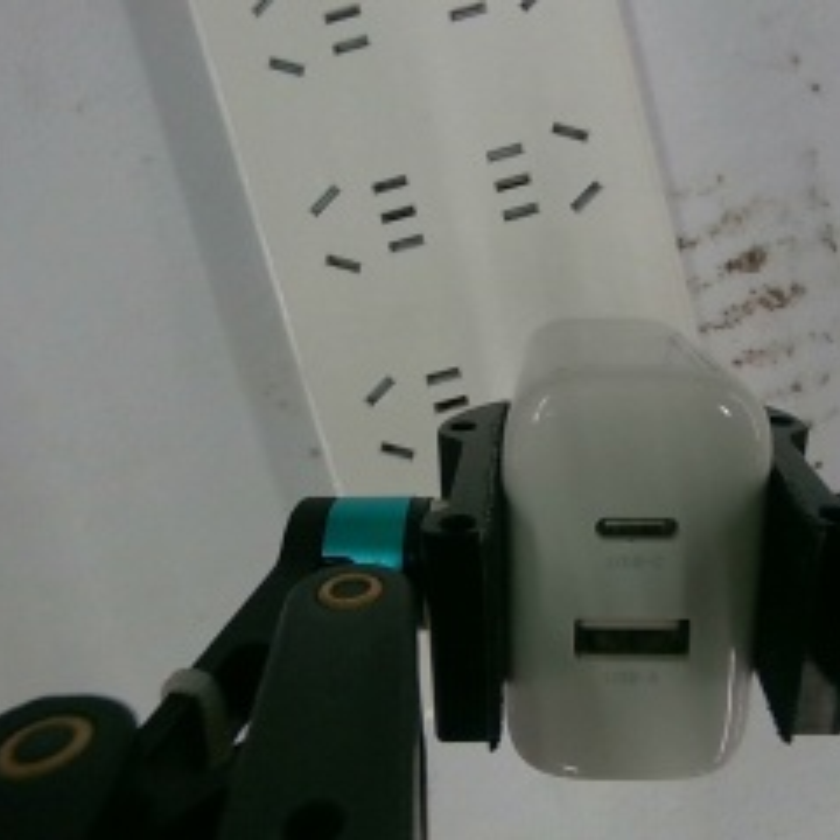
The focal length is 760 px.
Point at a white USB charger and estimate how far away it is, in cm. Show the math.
Position in the image: (635, 565)
Edges: (512, 549), (761, 549)
Size in pixels = 761 - 512 = 249 px
True size ~ 2.9 cm
Distance = focal length * true size / size in pixels = 760 * 2.9 / 249 = 8.9 cm
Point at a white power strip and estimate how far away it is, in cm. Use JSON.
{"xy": [428, 194], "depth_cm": 16.1}
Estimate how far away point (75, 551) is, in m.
0.201
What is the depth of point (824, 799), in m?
0.208
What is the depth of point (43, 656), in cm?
20.5
